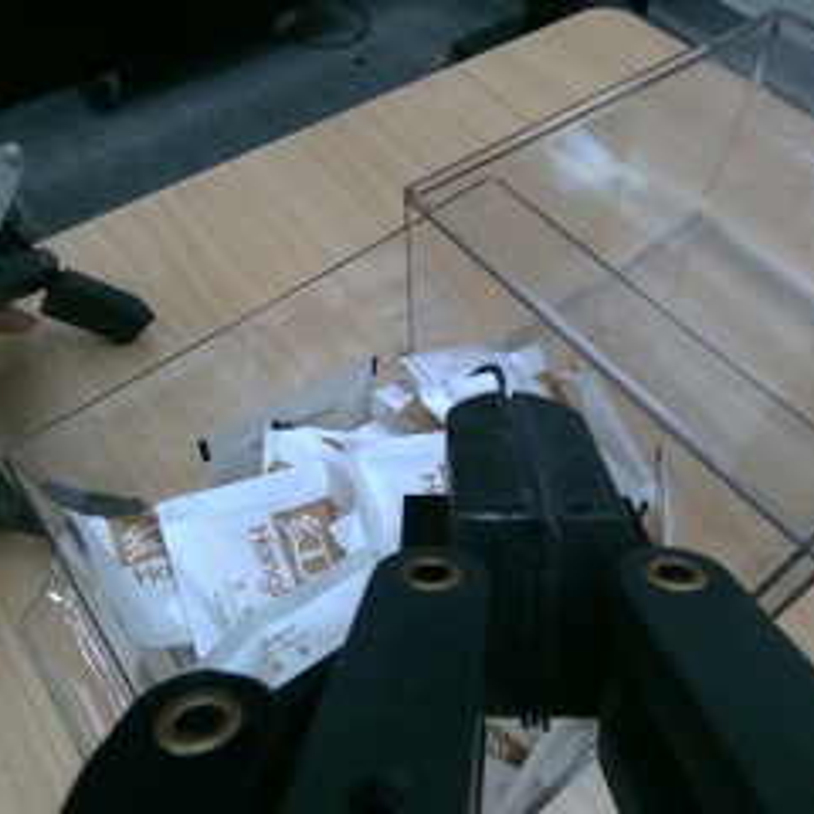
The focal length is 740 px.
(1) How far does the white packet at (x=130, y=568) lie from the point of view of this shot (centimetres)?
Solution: 20.9 cm
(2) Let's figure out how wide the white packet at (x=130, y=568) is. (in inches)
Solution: 0.8 in
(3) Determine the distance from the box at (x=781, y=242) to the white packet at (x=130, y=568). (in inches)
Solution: 12.6 in
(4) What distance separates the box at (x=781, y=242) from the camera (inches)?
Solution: 14.1 in
